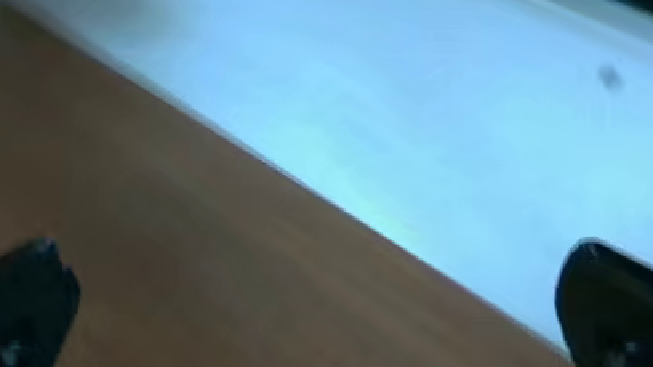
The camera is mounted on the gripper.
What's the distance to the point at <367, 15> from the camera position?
About 61.0 cm.
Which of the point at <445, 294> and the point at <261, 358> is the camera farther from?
The point at <445, 294>.
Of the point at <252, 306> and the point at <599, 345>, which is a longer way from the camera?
The point at <252, 306>.
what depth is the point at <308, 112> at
About 71.6 cm.
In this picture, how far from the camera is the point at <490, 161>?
About 62.7 cm.
